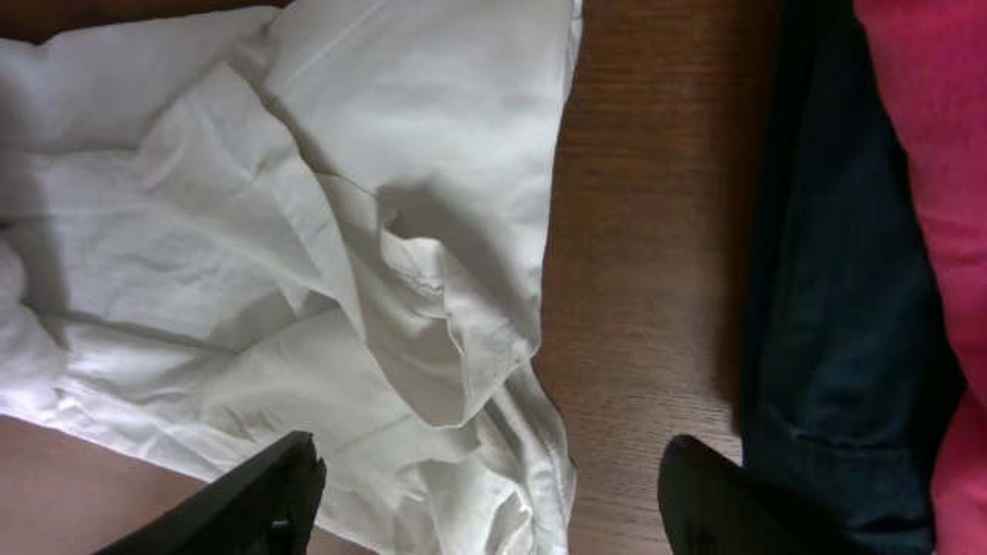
Question: If the image were mirrored left to right before planning, on which side, left or right, would the dark garment at (852, 372) appear?
[1] right
[2] left
Answer: 2

Question: If you stood in front of the camera looking at it, would the red garment at (927, 33) be on your right?
[1] yes
[2] no
Answer: 2

